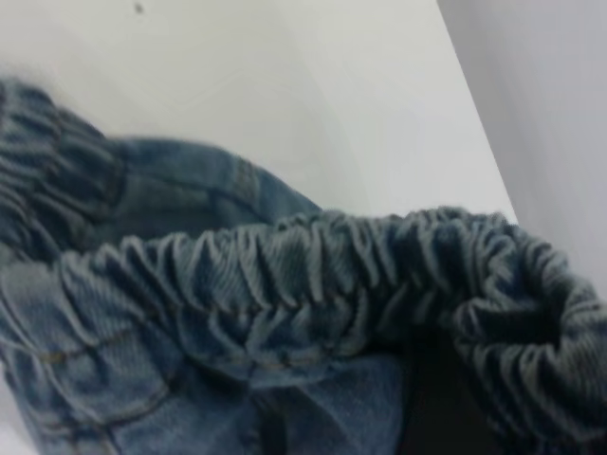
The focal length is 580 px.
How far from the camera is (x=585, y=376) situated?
0.10 m

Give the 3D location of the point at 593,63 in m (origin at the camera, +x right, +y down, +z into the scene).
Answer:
(0.187, -0.113, 0.388)

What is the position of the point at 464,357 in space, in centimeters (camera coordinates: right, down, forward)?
(3.0, 2.4, 11.3)

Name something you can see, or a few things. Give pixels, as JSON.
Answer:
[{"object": "ruched waistband", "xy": [313, 274]}]

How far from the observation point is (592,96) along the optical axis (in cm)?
39.4

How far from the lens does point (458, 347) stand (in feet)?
0.38

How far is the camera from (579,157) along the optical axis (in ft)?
1.33

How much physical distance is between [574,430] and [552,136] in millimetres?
330

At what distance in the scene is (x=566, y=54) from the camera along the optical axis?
1.258 feet

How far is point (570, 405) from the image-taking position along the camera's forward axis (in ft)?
0.34

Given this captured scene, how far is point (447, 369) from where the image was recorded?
10.6 cm

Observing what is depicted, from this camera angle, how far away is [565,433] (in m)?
0.11
